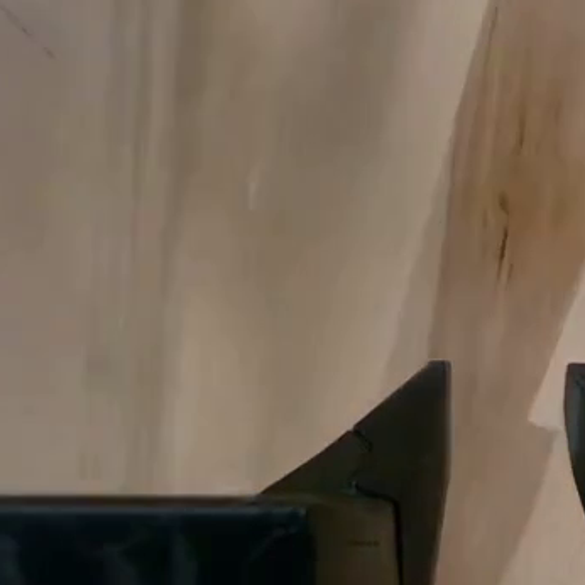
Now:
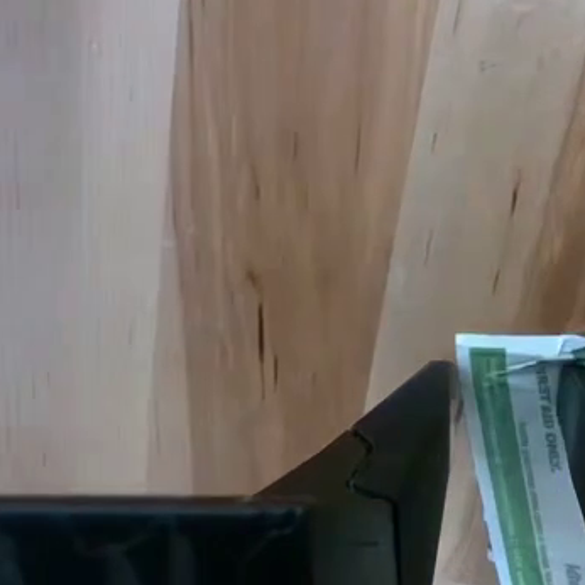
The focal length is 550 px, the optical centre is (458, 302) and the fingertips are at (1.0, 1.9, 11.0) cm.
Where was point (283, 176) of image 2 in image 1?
[542, 134]
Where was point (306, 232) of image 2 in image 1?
[551, 178]
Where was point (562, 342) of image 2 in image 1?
out of view
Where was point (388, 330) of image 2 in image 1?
out of view
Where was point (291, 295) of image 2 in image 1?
[532, 221]
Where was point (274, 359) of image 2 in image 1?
[510, 265]
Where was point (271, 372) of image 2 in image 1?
[505, 275]
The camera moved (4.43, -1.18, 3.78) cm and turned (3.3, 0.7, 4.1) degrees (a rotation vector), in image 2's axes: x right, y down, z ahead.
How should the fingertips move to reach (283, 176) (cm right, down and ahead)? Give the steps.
Same point in image 1: (542, 134)
Lens distortion: small
Corrected for the turn = (542, 134) rotated by (-3.3, -0.7, -4.1) degrees = (523, 163)
Disparity in x = 523 − 283 = 240 px
Pixels from centre = 523 − 458 = 65 px
Depth = (focal length × move right − pixels from centre × move ahead) ÷ disparity = (550 × 4.43 − 65 × 3.78) ÷ 240 = (2436.5 − 245.7) ÷ 240 = 2190.8 ÷ 240 = 9.1 cm
Right of the camera = (x − centre x) × depth ÷ focal length = (283 − 458) × 9.1 ÷ 550 = -2.9 cm
Down from the camera = (y − centre y) × depth ÷ focal length = (176 − 302) × 9.1 ÷ 550 = -2.1 cm
Offset = (right, down, depth) − fingertips = (-2.9, -2.1, 9.1) − (1.0, 1.9, 11.0) = (-3.9, -4.0, -1.9) cm
Would closing now pinch that exact spot? no
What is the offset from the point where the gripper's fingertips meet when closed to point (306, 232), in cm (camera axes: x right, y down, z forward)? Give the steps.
Same point in image 1: (551, 178)
Lens distortion: small
Corrected for the turn = (551, 178) rotated by (-3.3, -0.7, -4.1) degrees = (535, 205)
Disparity in x = 535 − 306 = 229 px
Pixels from centre = 535 − 458 = 77 px
Depth = (focal length × move right − pixels from centre × move ahead) ÷ disparity = (550 × 4.43 − 77 × 3.78) ÷ 229 = (2436.5 − 291.06) ÷ 229 = 2145.44 ÷ 229 = 9.4 cm
Right of the camera = (x − centre x) × depth ÷ focal length = (306 − 458) × 9.4 ÷ 550 = -2.6 cm
Down from the camera = (y − centre y) × depth ÷ focal length = (232 − 302) × 9.4 ÷ 550 = -1.2 cm
Offset = (right, down, depth) − fingertips = (-2.6, -1.2, 9.4) − (1.0, 1.9, 11.0) = (-3.6, -3.1, -1.6) cm
Would closing now pinch that exact spot? no
